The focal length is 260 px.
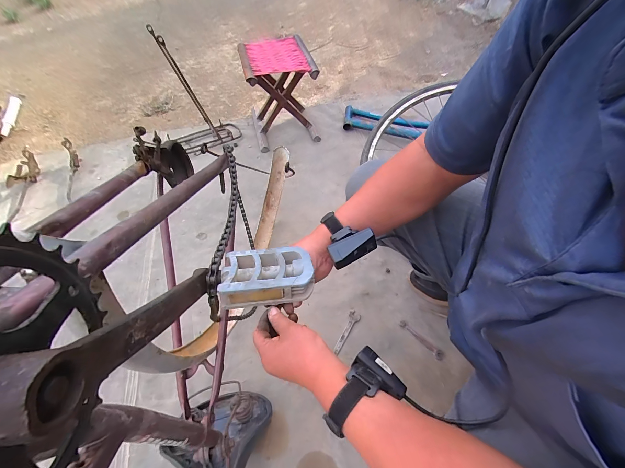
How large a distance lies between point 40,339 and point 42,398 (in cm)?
3.3

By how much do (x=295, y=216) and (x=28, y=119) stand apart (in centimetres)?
139.2

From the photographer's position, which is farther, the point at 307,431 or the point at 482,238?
the point at 307,431

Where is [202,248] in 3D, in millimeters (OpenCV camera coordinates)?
(-346, 45, 828)

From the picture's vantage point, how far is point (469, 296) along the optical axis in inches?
11.94

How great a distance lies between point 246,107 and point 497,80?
49.78 inches

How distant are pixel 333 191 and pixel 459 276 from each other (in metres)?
0.647

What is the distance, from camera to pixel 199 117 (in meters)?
1.262

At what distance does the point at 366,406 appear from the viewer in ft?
0.889

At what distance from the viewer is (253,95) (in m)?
1.338

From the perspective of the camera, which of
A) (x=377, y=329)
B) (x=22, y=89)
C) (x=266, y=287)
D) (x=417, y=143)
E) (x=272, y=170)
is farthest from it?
(x=22, y=89)

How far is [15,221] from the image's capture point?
88.9cm

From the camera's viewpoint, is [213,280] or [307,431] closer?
[213,280]

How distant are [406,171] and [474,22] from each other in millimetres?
1796

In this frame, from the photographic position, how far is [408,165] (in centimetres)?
36.3

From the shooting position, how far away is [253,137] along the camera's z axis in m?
1.144

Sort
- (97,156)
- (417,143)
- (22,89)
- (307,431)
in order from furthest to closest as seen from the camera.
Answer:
(22,89) → (97,156) → (307,431) → (417,143)

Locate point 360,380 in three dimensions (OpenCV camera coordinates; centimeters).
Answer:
(5.3, 16.3, 29.3)

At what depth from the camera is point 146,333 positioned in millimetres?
151

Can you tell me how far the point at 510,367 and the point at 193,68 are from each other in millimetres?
1896

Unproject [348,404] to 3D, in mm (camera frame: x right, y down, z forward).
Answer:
(38, 180, 280)

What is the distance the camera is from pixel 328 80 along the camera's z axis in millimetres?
1335
